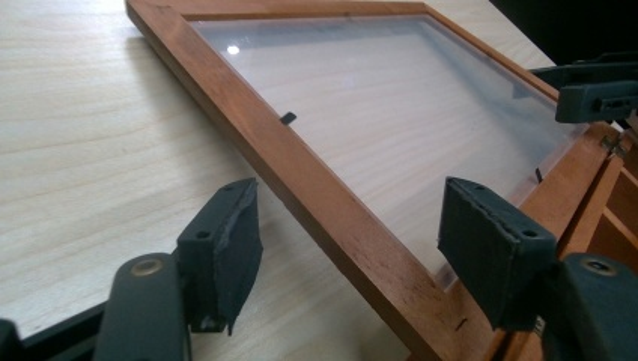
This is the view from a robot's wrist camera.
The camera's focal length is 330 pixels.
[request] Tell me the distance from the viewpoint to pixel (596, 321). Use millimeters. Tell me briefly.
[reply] The camera is separated from pixel (596, 321) by 48mm.
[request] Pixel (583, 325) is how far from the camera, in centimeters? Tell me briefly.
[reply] Pixel (583, 325) sits 5.0cm from the camera.
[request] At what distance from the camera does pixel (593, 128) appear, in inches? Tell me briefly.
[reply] The camera is separated from pixel (593, 128) by 8.7in.
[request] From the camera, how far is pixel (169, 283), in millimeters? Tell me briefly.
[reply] Pixel (169, 283) has a depth from the camera of 60mm.
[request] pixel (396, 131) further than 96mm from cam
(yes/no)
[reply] yes
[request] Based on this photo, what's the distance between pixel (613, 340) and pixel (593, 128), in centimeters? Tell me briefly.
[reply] The straight-line distance between pixel (613, 340) and pixel (593, 128) is 23.7cm.
